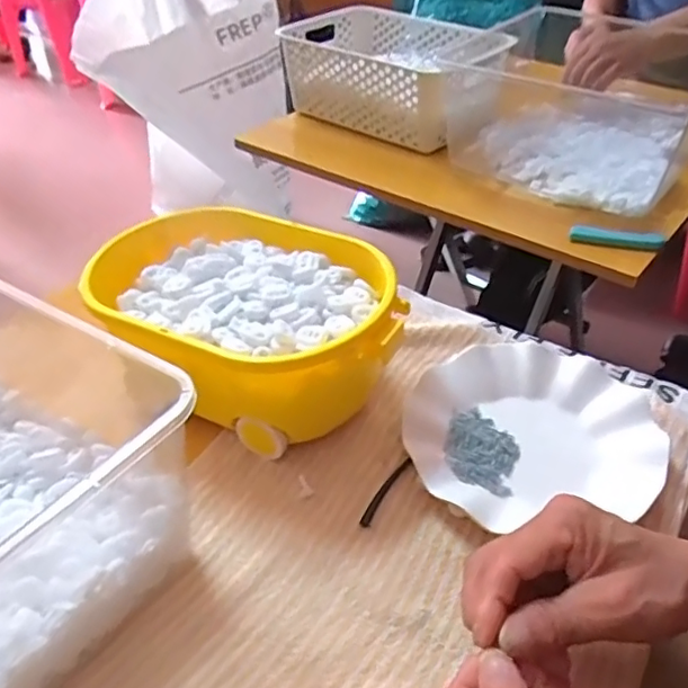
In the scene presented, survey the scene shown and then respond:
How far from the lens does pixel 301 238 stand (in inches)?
21.23

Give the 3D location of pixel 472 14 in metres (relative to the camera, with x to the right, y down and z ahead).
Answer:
(0.292, -0.745, 1.475)

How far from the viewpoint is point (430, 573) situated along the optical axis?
1.303 feet

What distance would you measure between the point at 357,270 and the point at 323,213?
1275 mm

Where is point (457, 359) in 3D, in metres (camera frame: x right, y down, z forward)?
(0.093, 0.013, 0.516)

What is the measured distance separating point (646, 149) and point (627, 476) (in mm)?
596

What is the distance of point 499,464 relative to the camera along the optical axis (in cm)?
45.0

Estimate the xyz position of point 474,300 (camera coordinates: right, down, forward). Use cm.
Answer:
(29.5, -9.8, 143.3)

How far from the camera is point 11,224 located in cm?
212.5

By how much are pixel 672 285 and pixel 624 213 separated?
1.086 metres

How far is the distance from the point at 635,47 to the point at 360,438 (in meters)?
0.837

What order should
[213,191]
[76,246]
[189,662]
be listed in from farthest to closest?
1. [76,246]
2. [213,191]
3. [189,662]

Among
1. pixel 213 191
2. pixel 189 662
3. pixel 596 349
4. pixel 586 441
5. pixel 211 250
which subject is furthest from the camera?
pixel 213 191

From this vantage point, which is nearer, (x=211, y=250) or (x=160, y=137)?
(x=211, y=250)

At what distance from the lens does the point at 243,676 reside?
0.351 meters

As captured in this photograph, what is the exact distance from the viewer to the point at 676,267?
1634mm

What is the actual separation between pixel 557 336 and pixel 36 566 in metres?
1.183

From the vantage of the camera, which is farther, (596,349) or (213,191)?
(213,191)

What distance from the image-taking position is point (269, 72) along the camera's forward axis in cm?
134.5

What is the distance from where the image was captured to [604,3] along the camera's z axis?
139.6 cm

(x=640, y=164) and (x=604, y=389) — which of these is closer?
(x=604, y=389)

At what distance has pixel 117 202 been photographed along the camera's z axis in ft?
6.431

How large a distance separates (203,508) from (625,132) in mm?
786
